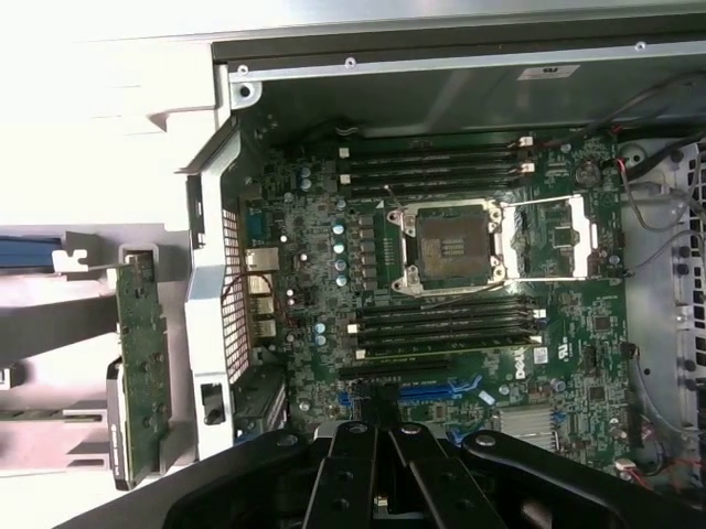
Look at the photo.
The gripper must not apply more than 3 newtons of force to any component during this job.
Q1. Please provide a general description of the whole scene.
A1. The interior of a computer case is exposed, showing a green circuit board with a processor socket between two groups of dark memory slots. Cables run along the right side, and a separate green circuit board stands to the left of the case. A black gripper extends into view from the bottom.

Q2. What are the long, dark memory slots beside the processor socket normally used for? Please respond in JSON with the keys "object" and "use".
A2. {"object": "memory slots", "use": "holding memory modules and connecting them to the motherboard"}

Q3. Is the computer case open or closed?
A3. Open

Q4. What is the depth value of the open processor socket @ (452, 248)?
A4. 34.9 centimetres.

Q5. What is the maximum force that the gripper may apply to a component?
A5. The gripper may apply a maximum force of 3 newtons.

